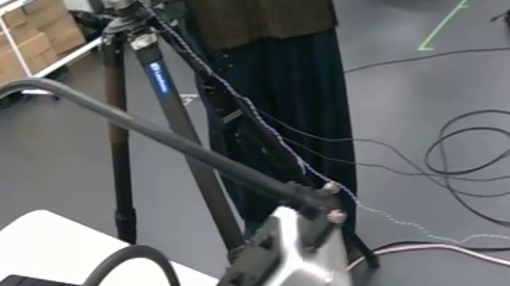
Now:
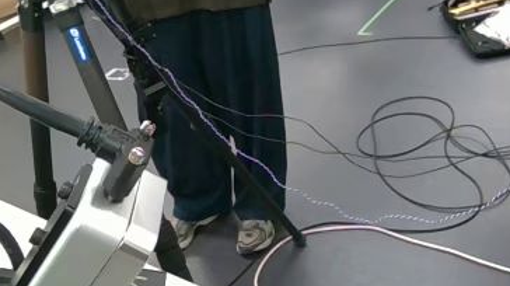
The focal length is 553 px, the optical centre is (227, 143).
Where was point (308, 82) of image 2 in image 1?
[371, 100]
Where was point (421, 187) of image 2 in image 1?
[496, 203]
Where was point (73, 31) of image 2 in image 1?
[154, 65]
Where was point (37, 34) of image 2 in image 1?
[117, 70]
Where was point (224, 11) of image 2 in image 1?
[293, 38]
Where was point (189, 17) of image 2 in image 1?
[258, 45]
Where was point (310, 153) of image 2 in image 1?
[377, 172]
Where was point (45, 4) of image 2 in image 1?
[127, 42]
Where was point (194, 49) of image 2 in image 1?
[263, 76]
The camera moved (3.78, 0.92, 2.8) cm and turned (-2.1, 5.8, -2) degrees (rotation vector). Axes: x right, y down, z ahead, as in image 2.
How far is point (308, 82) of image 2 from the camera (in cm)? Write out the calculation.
Same point in image 1: (371, 100)
Lens distortion: small
With the camera's turn undone = (371, 100) rotated by (2.1, -5.8, 2) degrees = (315, 85)
Parallax in x = 315 - 308 = 7 px, too small to triangulate
Estimated depth ≈ 276.0 cm
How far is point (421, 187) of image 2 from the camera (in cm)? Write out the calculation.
Same point in image 1: (496, 203)
Lens distortion: small
With the camera's turn undone = (496, 203) rotated by (2.1, -5.8, 2) degrees = (427, 188)
Parallax in x = 427 - 421 = 6 px, too small to triangulate
Estimated depth ≈ 186.4 cm
